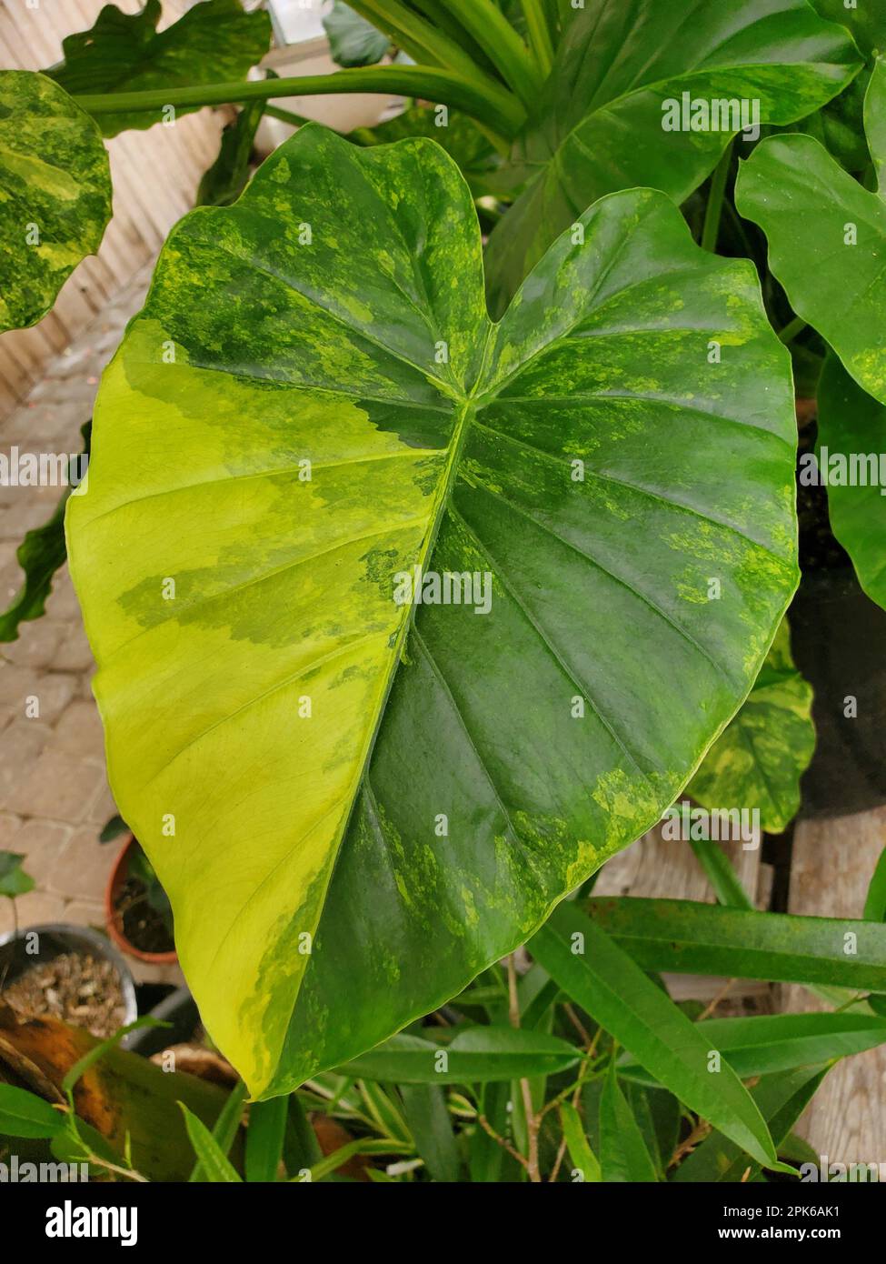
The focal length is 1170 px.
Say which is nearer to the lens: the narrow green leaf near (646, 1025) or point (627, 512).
Point (627, 512)
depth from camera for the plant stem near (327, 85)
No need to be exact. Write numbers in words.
Eighty centimetres
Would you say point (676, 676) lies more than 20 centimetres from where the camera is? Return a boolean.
True
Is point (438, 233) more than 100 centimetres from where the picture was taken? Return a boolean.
False
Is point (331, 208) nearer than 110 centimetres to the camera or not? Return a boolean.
True
